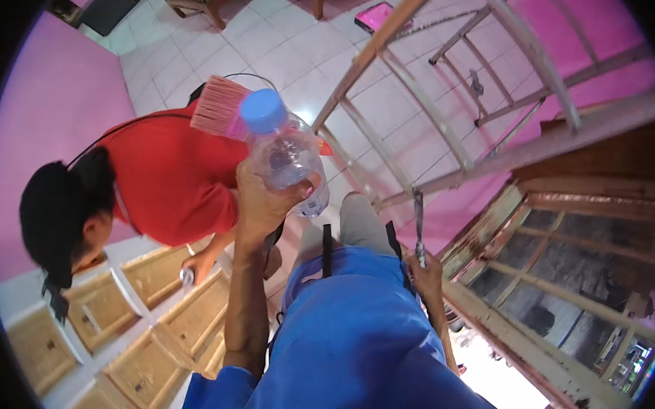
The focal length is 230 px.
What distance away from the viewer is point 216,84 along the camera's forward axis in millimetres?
188

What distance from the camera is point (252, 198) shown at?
0.238m

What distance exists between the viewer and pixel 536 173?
0.734 meters

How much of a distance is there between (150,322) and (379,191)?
120.2cm

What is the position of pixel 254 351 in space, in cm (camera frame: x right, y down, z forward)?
(-11.2, 21.8, 27.9)

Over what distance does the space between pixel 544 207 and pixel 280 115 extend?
1.378 meters

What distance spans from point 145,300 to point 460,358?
1.693m

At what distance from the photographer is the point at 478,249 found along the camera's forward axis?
77.5 cm

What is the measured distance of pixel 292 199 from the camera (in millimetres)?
222

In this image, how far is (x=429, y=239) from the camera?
3.175 feet

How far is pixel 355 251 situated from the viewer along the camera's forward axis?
52.2 cm

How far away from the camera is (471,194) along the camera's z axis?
1.024 m

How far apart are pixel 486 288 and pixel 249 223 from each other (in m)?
1.282

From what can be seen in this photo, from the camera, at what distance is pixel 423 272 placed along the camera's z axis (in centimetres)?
38.7

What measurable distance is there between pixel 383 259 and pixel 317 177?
1.105 feet

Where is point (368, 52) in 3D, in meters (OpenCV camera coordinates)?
(0.098, -0.382, 0.478)

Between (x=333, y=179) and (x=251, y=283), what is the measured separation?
1.014m

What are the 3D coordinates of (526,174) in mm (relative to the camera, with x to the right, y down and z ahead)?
(884, -143, 736)
